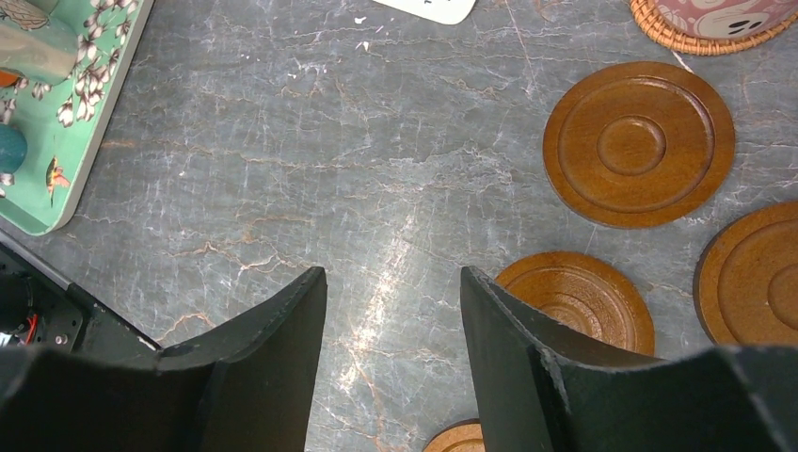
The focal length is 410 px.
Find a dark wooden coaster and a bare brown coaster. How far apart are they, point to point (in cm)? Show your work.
Dark wooden coaster: at (638, 137), depth: about 26.3 cm
Bare brown coaster: at (746, 272), depth: about 23.6 cm
Difference across the image: about 9.8 cm
Depth difference = 26.3 - 23.6 = 2.7 cm
Straight-line distance = sqrt(difference across the image^2 + depth difference^2) = sqrt(9.8^2 + 2.7^2) = 10.2 cm
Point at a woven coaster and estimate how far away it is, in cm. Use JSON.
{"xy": [666, 35], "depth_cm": 26.3}
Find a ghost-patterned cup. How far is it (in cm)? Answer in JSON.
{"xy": [713, 19], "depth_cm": 23.0}
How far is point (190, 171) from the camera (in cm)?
39.9
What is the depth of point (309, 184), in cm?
35.1
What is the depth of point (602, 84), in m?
0.269
